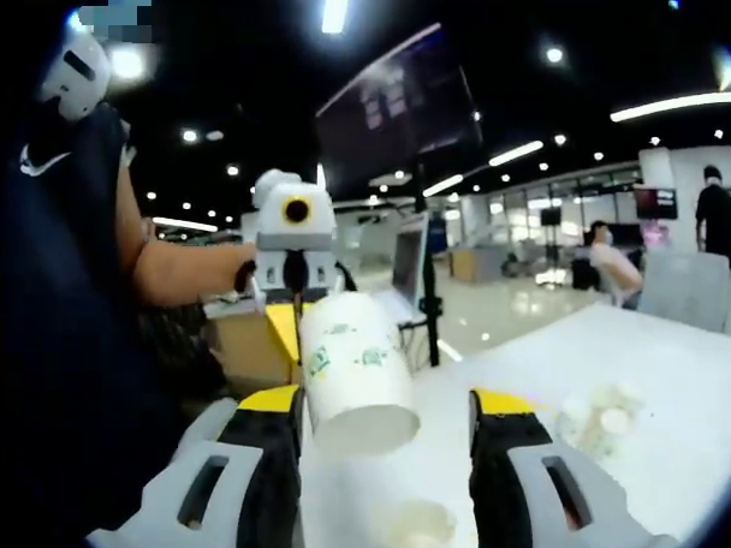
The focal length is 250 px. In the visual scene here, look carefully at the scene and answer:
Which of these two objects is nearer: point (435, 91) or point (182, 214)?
point (435, 91)

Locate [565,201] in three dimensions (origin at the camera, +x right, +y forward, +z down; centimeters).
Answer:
(426.0, 406.4, -160.9)

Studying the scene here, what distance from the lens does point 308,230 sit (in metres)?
0.24

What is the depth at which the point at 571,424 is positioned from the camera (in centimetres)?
22.0

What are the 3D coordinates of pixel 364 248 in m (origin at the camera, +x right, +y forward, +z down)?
(-0.016, 6.289, -0.640)

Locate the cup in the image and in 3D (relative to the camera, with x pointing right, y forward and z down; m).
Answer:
[351, 364], at (-0.007, 0.115, 0.043)

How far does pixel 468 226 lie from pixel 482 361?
214.62 inches

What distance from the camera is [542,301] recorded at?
331.9 centimetres

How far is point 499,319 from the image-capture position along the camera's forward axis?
119.40 inches

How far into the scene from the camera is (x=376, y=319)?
14.5 cm

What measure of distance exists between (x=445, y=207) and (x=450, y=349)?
4038 millimetres

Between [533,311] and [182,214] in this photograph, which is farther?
[182,214]

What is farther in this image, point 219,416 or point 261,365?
point 261,365

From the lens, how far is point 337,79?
6.530 feet

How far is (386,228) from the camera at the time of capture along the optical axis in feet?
20.71

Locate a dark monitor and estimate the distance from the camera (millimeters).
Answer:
[394,107], 531 millimeters

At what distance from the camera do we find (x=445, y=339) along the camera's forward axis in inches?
109.05

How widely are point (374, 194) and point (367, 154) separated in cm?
577.3

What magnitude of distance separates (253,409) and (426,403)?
1.570 ft
